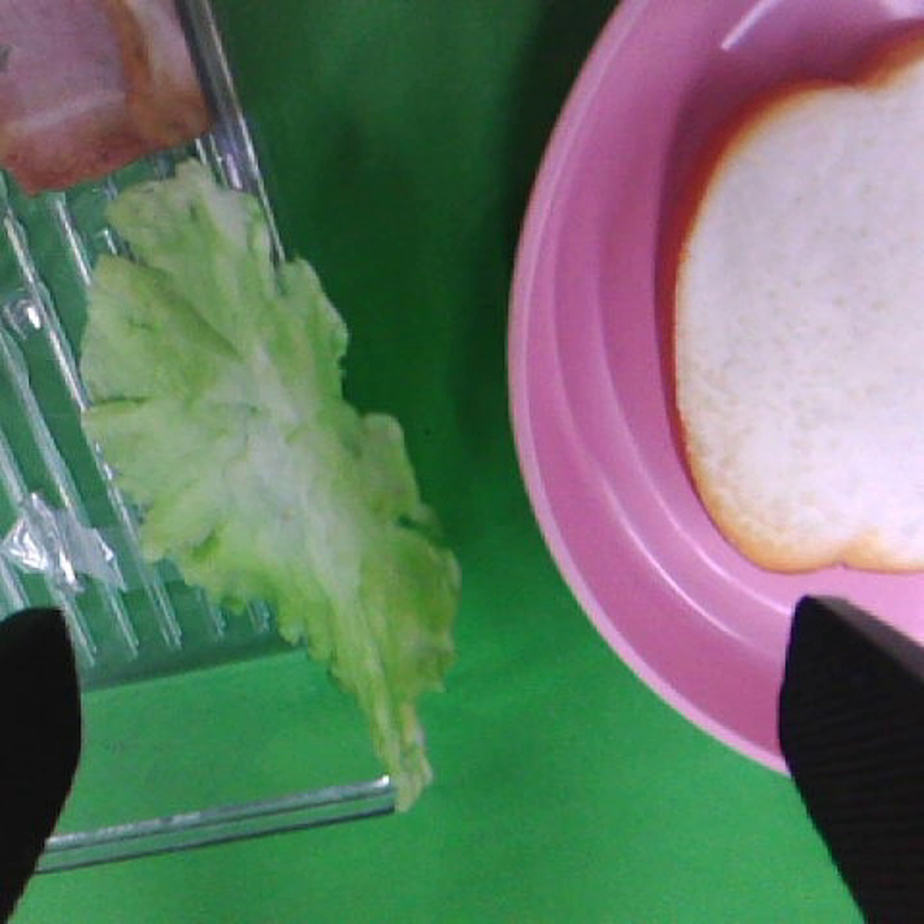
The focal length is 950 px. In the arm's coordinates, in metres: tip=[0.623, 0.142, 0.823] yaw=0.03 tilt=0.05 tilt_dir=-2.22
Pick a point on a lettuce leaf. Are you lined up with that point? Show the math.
Lettuce leaf: pixel (280, 491)
Going straight down, the gripper lands at: (428, 610)
Offset right in the picture ≈ -0.030 m
Offset up in the picture ≈ -0.012 m, after correcting for the viewing angle (in raw pixels, the point is above the landing spot)
Picture right, in the arm's axes = (cos(yaw), sin(yaw)) = (cos(0.03), sin(0.03)) = (1.000, 0.030)
Picture up, in the arm's axes = (-sin(yaw), cos(yaw)) = (-0.030, 1.000)
Move = offset right × picture right + offset up × picture up = -0.030 × (1.000, 0.030) + (-0.012) × (-0.030, 1.000) = (-0.030, -0.013) m
Goal = tip + move = (0.623, 0.142) + (-0.030, -0.013) = (0.593, 0.129) m
Distance to move = √((-0.030)² + (-0.013)²) = 0.033 m
Lined up (within 0.02 m)? 0.033 ≥ 0.02, so no
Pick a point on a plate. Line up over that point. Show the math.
Plate: pixel (693, 616)
Going straight down, the gripper lands at: (428, 610)
Offset right in the picture ≈ 0.058 m
Offset up in the picture ≈ -0.044 m
Picture right, in the arm's axes = (cos(yaw), sin(yaw)) = (cos(0.03), sin(0.03)) = (1.000, 0.030)
Picture up, in the arm's axes = (-sin(yaw), cos(yaw)) = (-0.030, 1.000)
Move = offset right × picture right + offset up × picture up = 0.058 × (1.000, 0.030) + (-0.044) × (-0.030, 1.000) = (0.059, -0.042) m
Goal = tip + move = (0.623, 0.142) + (0.059, -0.042) = (0.682, 0.100) m
Distance to move = √(0.059² + (-0.042)²) = 0.072 m
Lined up already (within 0.02 m)? 0.072 ≥ 0.02, so no
